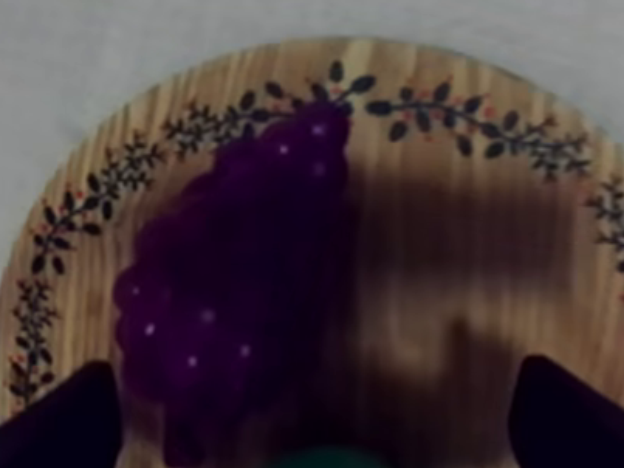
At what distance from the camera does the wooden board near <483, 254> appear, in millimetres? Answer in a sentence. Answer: The range from the camera to the wooden board near <483, 254> is 211 millimetres.
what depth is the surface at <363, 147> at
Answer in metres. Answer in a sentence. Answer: The depth of the surface at <363, 147> is 0.214 metres.
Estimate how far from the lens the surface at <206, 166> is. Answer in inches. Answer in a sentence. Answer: Relative to the camera, the surface at <206, 166> sits at a depth of 8.8 inches.
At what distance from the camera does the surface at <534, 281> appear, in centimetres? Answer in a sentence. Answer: In camera coordinates, the surface at <534, 281> has a depth of 20.9 centimetres.
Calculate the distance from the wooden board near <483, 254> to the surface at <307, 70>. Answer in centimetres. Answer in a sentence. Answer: The distance from the wooden board near <483, 254> to the surface at <307, 70> is 9.3 centimetres.
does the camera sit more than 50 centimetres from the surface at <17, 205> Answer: no
